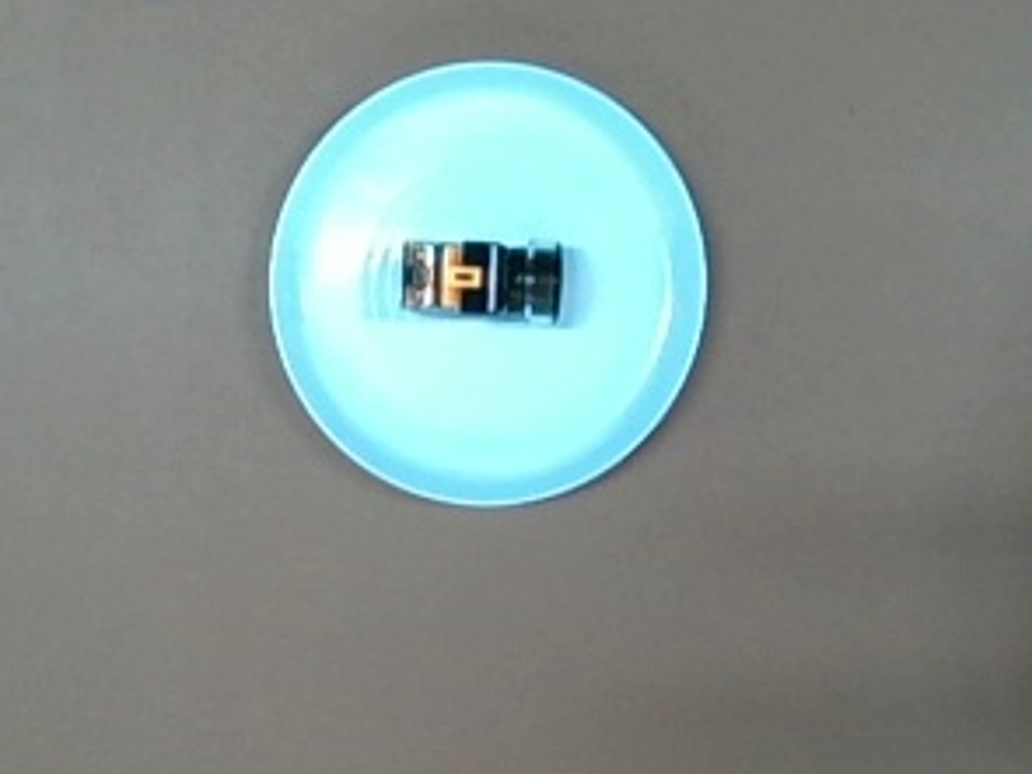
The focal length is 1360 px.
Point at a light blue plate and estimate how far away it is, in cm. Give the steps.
Pixel: (463, 411)
Opposite edges: (488, 64), (488, 506)
Size in the image = 506 - 64 = 442 px
Actual size: about 18.5 cm
Distance = focal length * actual size / size in the image = 1360 * 18.5 / 442 = 56.9 cm
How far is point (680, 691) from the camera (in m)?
0.61
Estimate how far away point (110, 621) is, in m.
0.62
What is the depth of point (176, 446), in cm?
60.7
